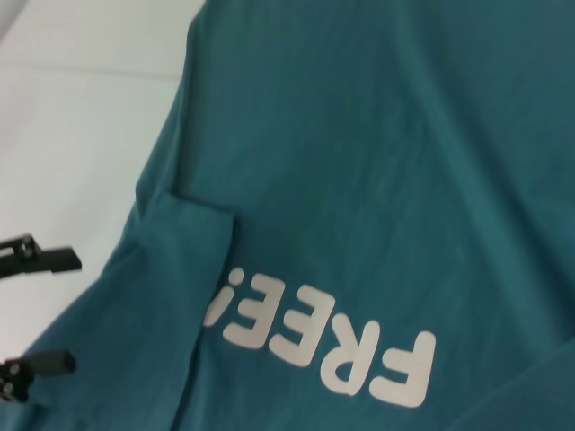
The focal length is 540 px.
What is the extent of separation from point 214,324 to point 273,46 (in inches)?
10.70

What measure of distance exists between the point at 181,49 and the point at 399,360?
410 mm

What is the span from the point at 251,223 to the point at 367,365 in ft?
0.495

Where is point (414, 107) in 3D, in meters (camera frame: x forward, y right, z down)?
(0.420, 0.093, -0.085)

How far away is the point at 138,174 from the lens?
52.8cm

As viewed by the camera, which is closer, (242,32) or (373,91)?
(373,91)

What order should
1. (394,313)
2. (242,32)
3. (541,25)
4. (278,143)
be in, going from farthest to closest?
(242,32) > (278,143) > (541,25) > (394,313)

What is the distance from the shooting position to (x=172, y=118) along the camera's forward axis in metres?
0.530

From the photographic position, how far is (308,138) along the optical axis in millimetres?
450

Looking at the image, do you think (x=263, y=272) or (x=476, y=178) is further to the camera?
(x=263, y=272)

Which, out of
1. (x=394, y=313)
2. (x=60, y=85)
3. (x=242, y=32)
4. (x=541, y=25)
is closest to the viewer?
(x=394, y=313)

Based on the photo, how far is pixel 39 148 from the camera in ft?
2.008

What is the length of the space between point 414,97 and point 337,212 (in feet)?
0.359

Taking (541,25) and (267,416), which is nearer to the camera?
(267,416)

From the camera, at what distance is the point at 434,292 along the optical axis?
1.145 feet

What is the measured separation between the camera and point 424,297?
13.78 inches

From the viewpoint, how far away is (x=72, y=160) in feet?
1.901

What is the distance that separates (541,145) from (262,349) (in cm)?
23.3

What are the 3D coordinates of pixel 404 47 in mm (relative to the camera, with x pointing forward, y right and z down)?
(446, 91, -139)

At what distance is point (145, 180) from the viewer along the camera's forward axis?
1.627 feet

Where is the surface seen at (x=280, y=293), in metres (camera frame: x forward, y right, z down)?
(0.396, -0.009, 0.055)

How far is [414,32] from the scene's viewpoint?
0.449m

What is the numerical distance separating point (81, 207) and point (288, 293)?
25.9 centimetres
